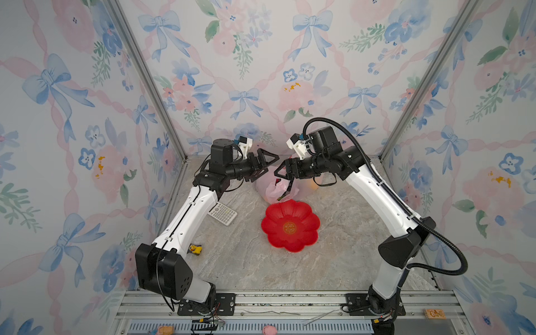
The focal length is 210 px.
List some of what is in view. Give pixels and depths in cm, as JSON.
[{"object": "pink small object", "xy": [268, 329], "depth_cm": 69.1}, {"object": "aluminium front rail", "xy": [432, 311], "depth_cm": 73.4}, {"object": "small wooden tag", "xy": [432, 313], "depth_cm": 73.2}]
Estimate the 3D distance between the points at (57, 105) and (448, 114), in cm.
127.9
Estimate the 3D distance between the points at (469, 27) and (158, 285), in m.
1.247
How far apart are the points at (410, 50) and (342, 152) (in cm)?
66.5
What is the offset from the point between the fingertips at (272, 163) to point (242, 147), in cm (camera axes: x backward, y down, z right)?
2.8, -5.2, -10.2
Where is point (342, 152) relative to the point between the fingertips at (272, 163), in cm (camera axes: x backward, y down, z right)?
20.5, -1.2, 17.8
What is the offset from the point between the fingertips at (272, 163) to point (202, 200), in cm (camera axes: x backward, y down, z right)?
22.7, 10.9, -17.4
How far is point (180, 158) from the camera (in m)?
1.254
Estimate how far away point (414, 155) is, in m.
1.038
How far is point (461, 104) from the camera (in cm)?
80.1
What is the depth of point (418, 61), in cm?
87.8
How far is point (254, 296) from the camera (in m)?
0.786
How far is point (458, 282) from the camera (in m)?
0.754
